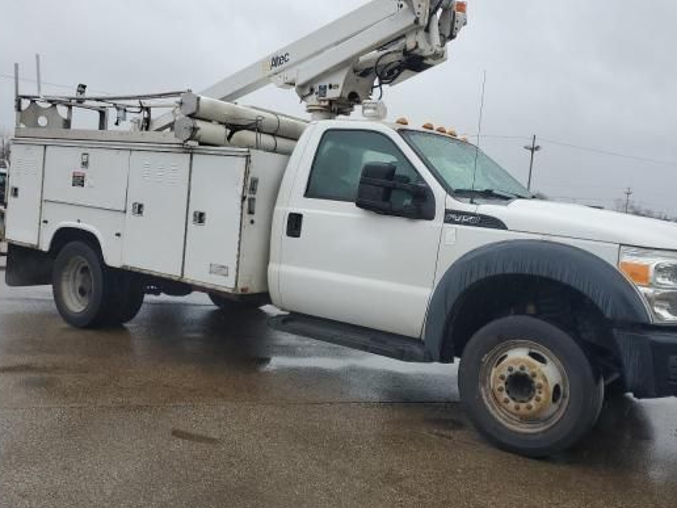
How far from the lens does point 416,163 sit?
5255 millimetres

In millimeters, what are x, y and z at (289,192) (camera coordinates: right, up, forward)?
(-409, 514, 5955)

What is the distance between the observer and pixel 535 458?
4.55 meters

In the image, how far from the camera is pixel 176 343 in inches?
290

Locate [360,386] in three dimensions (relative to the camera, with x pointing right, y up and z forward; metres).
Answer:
(0.19, -1.14, 6.15)

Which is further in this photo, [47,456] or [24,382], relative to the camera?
[24,382]

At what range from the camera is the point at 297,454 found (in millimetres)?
4379

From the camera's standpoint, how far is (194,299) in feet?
34.2

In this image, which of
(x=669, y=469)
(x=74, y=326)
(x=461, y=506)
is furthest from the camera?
(x=74, y=326)

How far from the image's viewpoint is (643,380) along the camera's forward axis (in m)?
4.19

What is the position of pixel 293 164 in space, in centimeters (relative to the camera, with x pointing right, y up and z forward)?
(-38, 75, 601)

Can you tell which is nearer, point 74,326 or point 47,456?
point 47,456

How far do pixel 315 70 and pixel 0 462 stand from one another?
14.4 ft

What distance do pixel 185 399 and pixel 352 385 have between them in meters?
1.49

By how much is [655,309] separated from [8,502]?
3.67m

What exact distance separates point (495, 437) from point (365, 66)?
3.79 meters

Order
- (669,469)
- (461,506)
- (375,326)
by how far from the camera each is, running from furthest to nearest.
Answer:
(375,326) > (669,469) > (461,506)

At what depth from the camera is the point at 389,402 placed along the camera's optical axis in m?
5.73

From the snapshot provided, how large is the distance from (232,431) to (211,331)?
3403mm

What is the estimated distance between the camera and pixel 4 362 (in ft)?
20.1

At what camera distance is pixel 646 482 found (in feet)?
14.2

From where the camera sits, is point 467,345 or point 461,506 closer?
point 461,506

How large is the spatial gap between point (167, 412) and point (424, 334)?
1.90 meters
